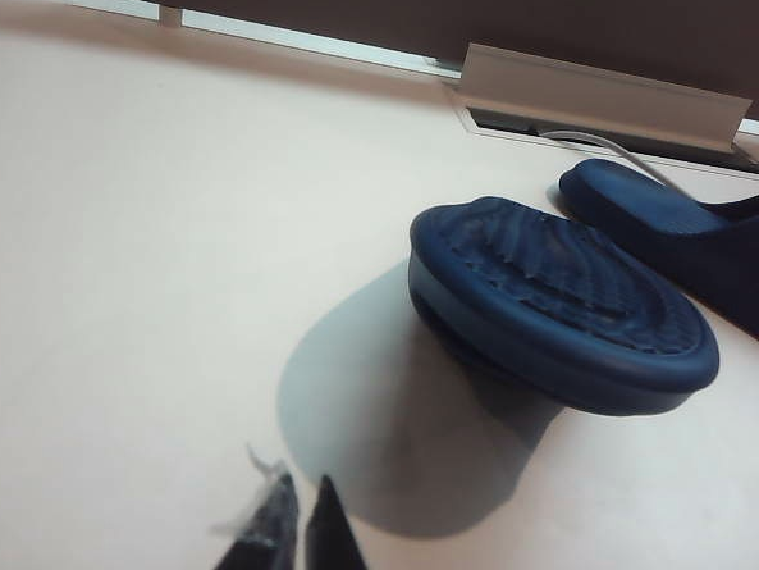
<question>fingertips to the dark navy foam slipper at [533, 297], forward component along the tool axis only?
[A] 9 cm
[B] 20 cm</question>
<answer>[A] 9 cm</answer>
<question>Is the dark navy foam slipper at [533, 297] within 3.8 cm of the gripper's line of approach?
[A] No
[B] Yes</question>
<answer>[A] No</answer>
